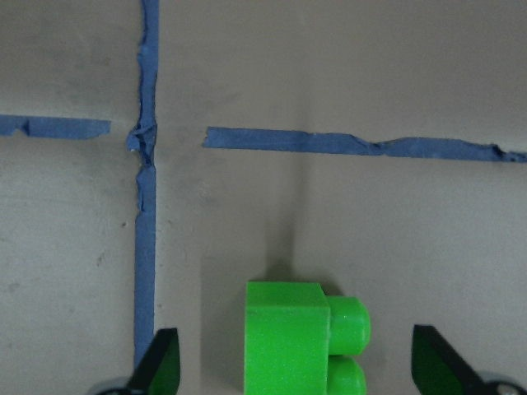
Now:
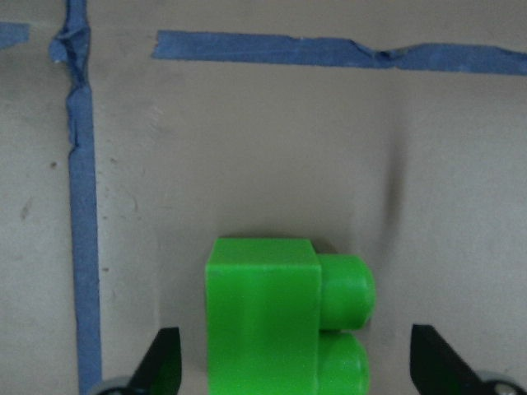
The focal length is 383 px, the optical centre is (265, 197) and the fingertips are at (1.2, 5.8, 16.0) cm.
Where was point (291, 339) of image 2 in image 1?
[307, 362]
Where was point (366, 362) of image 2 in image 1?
[363, 381]
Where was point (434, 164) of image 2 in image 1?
[415, 226]
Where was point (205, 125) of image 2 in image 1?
[241, 196]
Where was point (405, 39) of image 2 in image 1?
[392, 134]
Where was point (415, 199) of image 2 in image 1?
[401, 252]
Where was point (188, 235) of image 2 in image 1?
[225, 279]
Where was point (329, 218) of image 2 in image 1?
[335, 266]
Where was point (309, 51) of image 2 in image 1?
[320, 142]
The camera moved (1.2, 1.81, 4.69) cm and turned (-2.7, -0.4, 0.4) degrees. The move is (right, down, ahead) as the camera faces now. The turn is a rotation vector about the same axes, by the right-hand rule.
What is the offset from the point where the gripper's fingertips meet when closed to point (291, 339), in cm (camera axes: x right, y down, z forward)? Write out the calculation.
Match in image 1: (307, 362)
Lens distortion: small
Without the rotation = (307, 362) rotated by (2.7, 0.4, -0.4) degrees = (310, 341)
Disparity in x = 310 - 291 = 19 px
Pixels from centre = 310 - 265 = 45 px
Depth = (focal length * move right - pixels from centre * move ahead) / disparity = (383 * 1.2 - 45 * 4.69) / 19 = (459.6 - 211.05) / 19 = 248.55 / 19 = 13.1 cm
Right of the camera = (x - centre x) * depth / focal length = (291 - 265) * 13.1 / 383 = 0.9 cm
Down from the camera = (y - centre y) * depth / focal length = (339 - 197) * 13.1 / 383 = 4.9 cm
Offset = (right, down, depth) - fingertips = (0.9, 4.9, 13.1) - (1.2, 5.8, 16.0) = (-0.3, -0.9, -2.9) cm
Between the fingers? maybe
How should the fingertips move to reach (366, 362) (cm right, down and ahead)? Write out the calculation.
Match in image 1: (363, 381)
Lens distortion: small
Without the rotation = (363, 381) rotated by (2.7, 0.4, -0.4) degrees = (365, 359)
Disparity in y = 359 - 362 = -3 px, too small to triangulate
Depth by eye ~ 14.4 cm
Right of the camera = (x - centre x) * depth / focal length = (366 - 265) * 14.4 / 383 = 3.8 cm
Down from the camera = (y - centre y) * depth / focal length = (362 - 197) * 14.4 / 383 = 6.2 cm
Offset = (right, down, depth) - fingertips = (3.8, 6.2, 14.4) - (1.2, 5.8, 16.0) = (2.6, 0.4, -1.6) cm
Between the fingers? maybe
